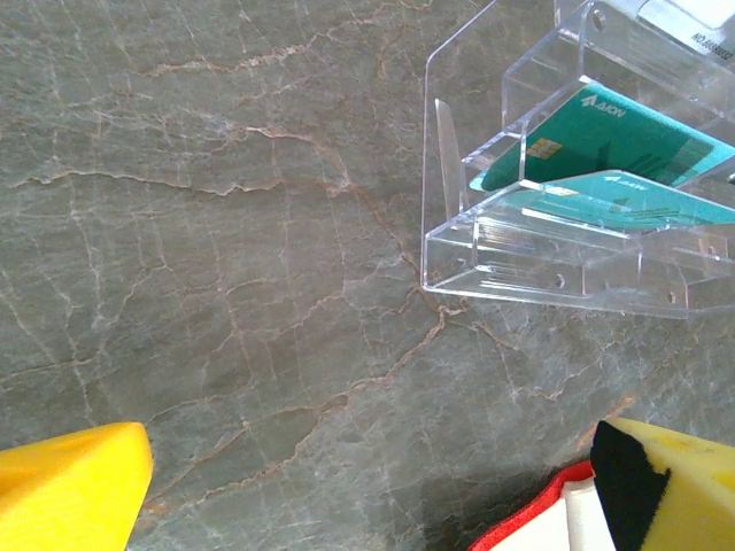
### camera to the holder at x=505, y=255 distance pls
0.207 m

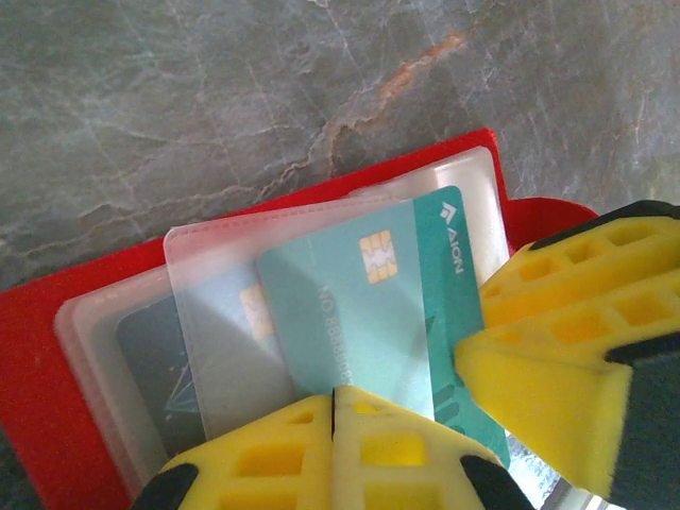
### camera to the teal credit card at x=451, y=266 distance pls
0.105 m

